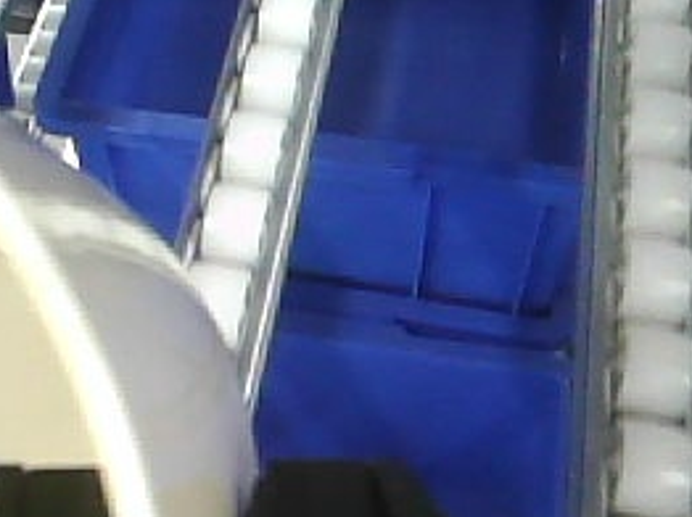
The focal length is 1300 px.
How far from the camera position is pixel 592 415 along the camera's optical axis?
448 millimetres

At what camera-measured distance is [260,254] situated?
48.3 centimetres

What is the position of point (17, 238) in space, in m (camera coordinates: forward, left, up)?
(0.087, 0.022, 0.001)

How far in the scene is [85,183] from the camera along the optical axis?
0.118 metres

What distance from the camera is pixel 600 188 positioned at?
0.497 metres

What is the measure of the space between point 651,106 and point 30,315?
1.311 ft

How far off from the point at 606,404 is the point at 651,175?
96mm

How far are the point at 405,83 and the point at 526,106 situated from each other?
0.087 meters

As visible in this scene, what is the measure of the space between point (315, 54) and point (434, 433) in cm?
42.1

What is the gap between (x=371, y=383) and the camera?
2.882 feet

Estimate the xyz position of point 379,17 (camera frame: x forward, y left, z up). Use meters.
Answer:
(0.988, -0.025, 0.182)

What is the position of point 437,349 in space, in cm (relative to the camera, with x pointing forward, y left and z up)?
(86.6, -5.8, -5.9)

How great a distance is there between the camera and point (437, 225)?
2.793 feet

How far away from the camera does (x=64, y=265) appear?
0.089 meters

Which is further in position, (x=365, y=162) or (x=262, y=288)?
(x=365, y=162)

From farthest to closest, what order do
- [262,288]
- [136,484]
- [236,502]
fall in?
[262,288]
[236,502]
[136,484]

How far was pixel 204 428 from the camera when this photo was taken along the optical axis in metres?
0.105

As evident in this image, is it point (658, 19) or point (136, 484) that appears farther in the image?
point (658, 19)

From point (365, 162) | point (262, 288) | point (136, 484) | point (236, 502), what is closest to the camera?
point (136, 484)

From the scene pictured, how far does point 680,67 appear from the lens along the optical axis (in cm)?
53.8

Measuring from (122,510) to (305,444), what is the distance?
2.879 ft

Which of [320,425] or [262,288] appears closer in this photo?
[262,288]

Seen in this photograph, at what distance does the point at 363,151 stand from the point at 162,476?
73.0 centimetres
